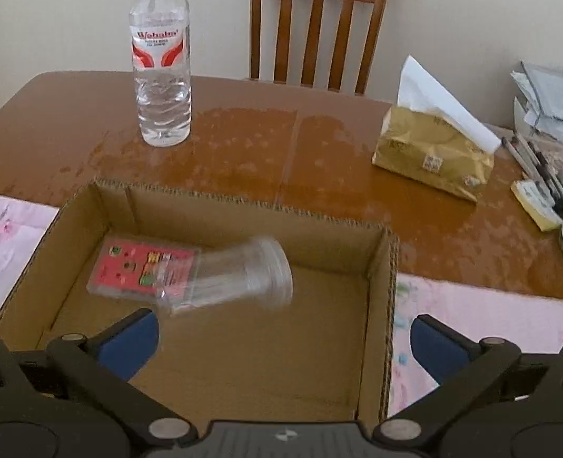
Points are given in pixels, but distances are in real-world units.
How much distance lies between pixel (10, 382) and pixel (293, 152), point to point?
~409 mm

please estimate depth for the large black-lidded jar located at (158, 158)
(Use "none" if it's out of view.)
none

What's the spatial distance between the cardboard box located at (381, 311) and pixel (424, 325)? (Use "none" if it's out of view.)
~139 mm

